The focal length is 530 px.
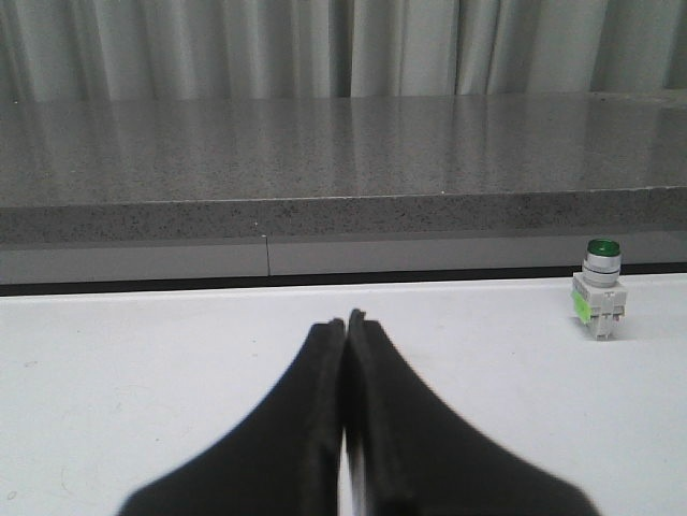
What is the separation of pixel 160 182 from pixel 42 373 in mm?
216

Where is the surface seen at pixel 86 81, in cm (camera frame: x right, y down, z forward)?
(-51.1, -30.7, 106.0)

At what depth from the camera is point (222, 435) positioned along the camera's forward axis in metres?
0.353

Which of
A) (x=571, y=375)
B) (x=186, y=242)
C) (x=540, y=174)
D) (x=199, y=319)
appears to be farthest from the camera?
(x=540, y=174)

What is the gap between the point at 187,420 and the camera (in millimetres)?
365

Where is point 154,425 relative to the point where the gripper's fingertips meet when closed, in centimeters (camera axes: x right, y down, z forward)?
(-12.8, 9.5, 24.5)

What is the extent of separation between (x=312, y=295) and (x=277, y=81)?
0.683 m

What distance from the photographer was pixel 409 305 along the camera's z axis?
0.499 metres

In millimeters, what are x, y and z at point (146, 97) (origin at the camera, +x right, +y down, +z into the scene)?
(-398, -279, 1072)

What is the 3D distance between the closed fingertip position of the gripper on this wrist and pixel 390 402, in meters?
0.040

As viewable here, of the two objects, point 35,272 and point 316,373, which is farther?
point 35,272

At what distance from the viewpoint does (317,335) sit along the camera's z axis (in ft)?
0.341

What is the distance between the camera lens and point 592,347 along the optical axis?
437 mm

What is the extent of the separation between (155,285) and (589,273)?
0.403 metres

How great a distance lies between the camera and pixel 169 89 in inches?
42.05

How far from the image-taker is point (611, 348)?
43.5cm

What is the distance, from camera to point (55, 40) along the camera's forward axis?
101.4 cm

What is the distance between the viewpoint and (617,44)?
1.111 m

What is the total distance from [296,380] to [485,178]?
490 mm

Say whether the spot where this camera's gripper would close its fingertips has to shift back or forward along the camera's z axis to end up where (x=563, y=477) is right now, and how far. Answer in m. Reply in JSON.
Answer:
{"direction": "forward", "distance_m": 0.204}

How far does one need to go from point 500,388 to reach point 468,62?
835 millimetres

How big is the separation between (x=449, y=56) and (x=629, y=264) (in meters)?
0.646

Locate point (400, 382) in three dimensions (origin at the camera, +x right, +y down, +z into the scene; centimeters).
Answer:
(0.9, 2.3, 8.4)

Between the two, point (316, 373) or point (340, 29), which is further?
point (340, 29)

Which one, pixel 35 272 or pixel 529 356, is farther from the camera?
pixel 35 272

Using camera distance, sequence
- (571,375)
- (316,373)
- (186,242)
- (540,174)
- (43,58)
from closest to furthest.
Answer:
(316,373) < (571,375) < (186,242) < (540,174) < (43,58)

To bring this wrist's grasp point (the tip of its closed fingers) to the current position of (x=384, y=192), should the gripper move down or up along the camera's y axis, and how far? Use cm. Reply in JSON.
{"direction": "up", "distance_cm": 7.5}
